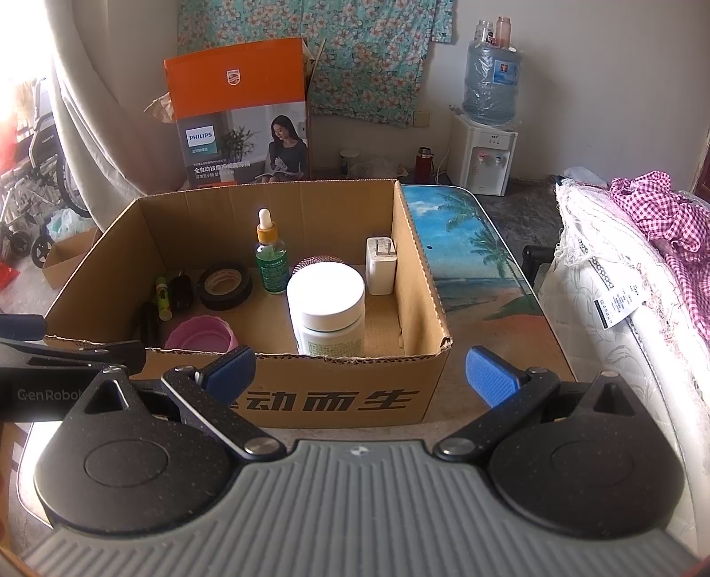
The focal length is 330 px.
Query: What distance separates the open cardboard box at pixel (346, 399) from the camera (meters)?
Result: 0.219 meters
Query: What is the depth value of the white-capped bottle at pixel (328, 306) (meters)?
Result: 0.215 meters
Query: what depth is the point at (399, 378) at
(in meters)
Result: 0.201 meters
